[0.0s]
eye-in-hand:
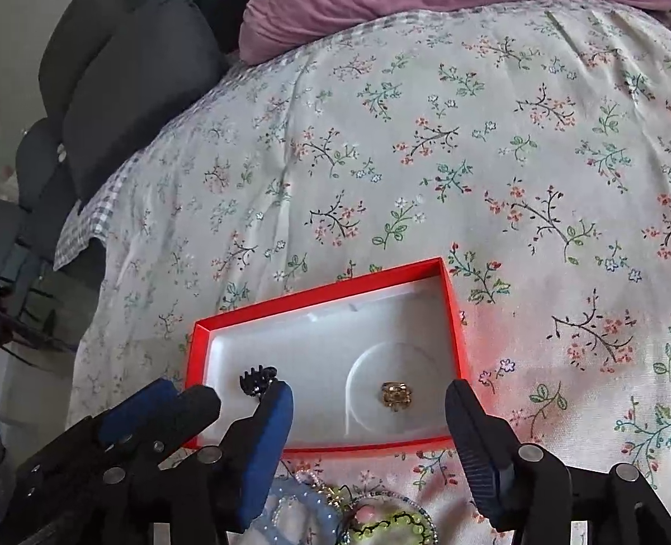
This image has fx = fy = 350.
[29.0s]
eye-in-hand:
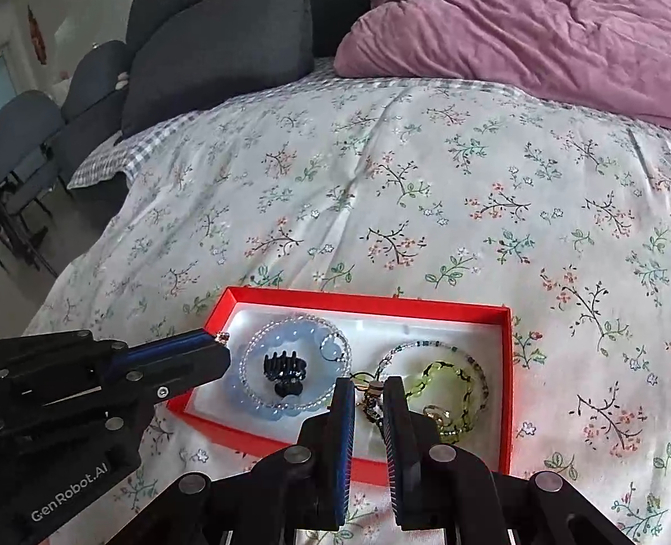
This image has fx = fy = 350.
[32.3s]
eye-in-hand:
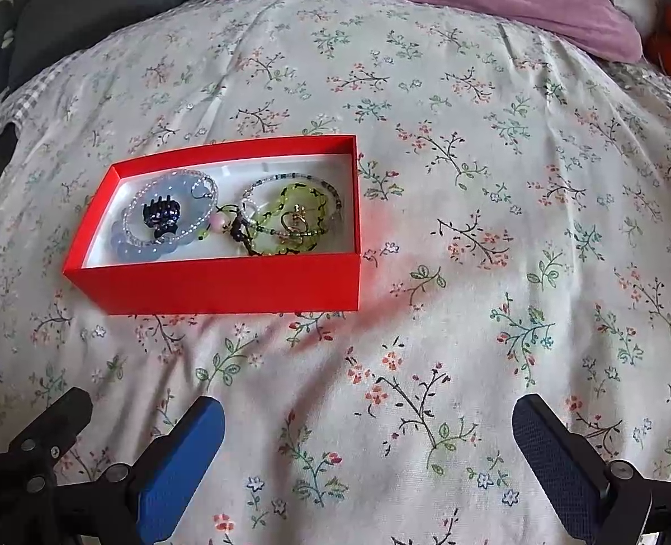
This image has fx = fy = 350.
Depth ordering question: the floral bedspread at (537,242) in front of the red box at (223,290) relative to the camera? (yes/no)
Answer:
No
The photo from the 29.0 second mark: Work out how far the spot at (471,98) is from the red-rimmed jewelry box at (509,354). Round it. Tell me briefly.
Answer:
It comes to 37 centimetres.
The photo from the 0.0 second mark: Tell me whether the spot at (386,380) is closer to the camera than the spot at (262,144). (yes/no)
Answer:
Yes
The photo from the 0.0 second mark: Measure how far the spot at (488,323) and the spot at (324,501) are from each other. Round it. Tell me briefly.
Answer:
Somewhere around 15 centimetres.
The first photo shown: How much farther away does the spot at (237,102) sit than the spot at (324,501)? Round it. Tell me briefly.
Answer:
That's about 27 centimetres.
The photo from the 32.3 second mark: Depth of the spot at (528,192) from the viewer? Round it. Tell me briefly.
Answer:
I'd say 24 centimetres.
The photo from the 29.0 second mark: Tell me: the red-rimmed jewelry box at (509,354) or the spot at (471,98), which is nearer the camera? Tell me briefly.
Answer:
The red-rimmed jewelry box at (509,354) is nearer the lens.
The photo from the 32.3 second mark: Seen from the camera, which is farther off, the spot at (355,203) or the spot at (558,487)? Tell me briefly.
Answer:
The more distant is the spot at (355,203).
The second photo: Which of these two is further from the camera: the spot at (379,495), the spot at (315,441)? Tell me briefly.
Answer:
The spot at (379,495) is deeper.
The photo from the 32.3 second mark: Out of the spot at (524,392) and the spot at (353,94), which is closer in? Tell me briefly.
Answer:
the spot at (524,392)
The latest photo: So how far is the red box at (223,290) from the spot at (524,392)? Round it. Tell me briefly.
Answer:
The distance is about 18 centimetres.
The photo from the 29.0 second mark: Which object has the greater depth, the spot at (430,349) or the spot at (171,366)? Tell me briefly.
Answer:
Farther: the spot at (430,349)
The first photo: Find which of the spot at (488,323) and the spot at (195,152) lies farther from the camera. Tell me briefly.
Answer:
The spot at (195,152) is more distant.
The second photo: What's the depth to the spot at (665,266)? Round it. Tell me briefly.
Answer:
About 20 centimetres.
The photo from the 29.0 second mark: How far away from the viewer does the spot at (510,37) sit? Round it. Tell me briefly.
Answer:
The camera is 41 centimetres from the spot at (510,37).
